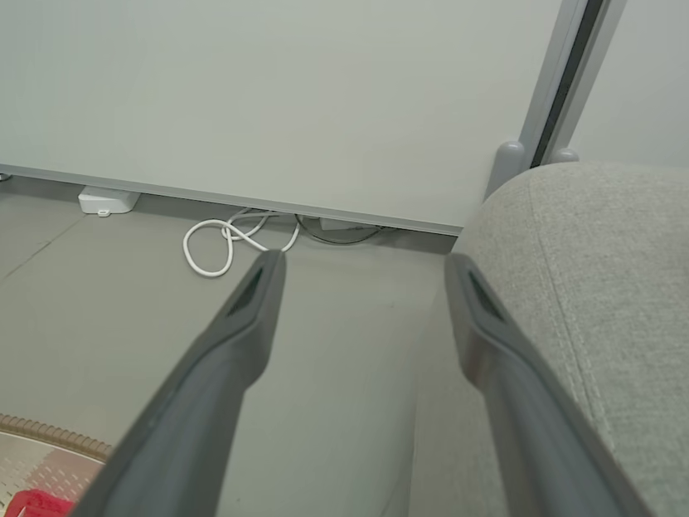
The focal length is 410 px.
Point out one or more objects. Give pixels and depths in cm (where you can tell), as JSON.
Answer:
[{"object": "seat", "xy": [653, 321], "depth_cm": 16.3}, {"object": "white cable", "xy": [230, 241]}]

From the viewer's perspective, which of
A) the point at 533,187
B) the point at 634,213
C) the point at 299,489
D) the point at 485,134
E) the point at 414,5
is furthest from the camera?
the point at 485,134

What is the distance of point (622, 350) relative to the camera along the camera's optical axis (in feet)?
0.518

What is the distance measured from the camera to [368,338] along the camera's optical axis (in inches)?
23.23

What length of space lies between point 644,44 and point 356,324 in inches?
20.83

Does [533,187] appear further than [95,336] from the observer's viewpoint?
No

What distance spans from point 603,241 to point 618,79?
418mm

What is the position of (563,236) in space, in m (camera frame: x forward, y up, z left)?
(0.228, 0.013, -0.127)

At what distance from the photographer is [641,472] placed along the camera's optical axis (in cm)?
12.4

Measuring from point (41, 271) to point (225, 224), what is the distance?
0.296 meters

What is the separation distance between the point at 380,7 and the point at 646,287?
1.531ft

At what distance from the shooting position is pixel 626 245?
204 millimetres

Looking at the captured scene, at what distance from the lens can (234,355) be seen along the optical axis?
0.077 m

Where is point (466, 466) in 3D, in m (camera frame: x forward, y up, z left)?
(0.191, -0.099, -0.057)

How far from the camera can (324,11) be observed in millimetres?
509

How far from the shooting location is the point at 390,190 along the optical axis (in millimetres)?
658

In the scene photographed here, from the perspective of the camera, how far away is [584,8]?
1.494 ft

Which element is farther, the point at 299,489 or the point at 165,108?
the point at 165,108
